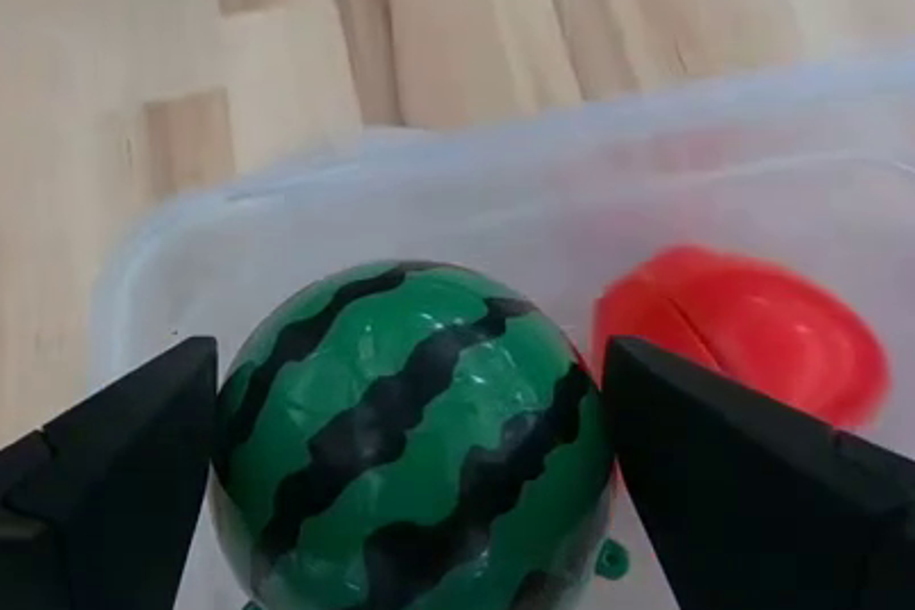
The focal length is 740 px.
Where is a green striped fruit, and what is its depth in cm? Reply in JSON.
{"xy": [413, 460], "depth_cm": 8.7}
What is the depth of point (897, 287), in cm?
19.5
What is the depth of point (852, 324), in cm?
15.3
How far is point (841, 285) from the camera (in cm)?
19.8
